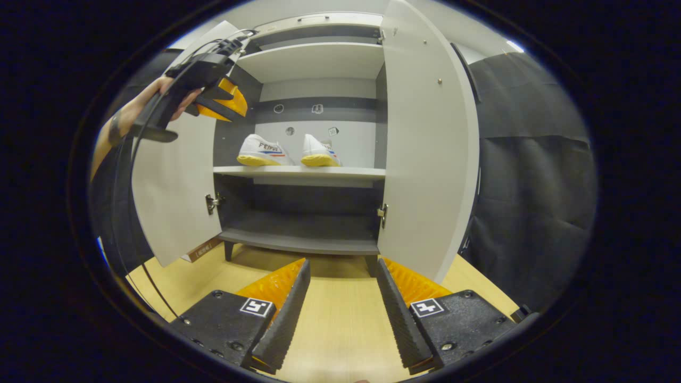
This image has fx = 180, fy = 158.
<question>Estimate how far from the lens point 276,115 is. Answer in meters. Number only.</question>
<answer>0.586</answer>
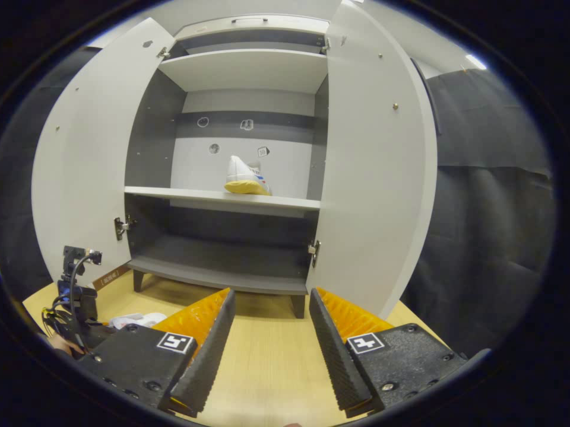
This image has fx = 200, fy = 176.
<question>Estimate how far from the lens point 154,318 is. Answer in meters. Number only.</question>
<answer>0.270</answer>
